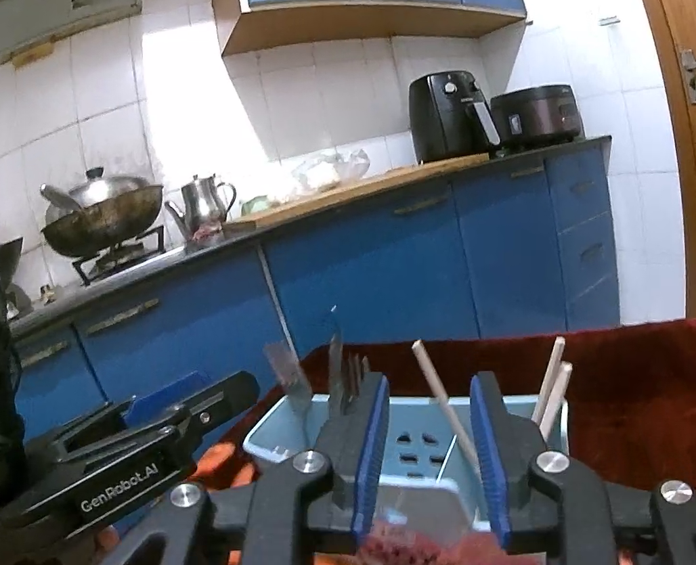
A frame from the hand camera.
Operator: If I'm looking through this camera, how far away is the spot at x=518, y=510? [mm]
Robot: The depth is 66 mm.
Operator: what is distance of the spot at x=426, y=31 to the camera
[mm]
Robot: Depth: 1343 mm.
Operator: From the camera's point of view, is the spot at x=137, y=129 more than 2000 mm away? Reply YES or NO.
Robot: NO
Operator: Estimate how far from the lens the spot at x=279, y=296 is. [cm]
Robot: The camera is 78.1 cm from the spot at x=279, y=296.
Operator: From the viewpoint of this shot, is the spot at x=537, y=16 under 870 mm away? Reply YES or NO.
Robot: NO
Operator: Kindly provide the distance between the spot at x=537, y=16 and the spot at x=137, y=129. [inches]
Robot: 57.3 in
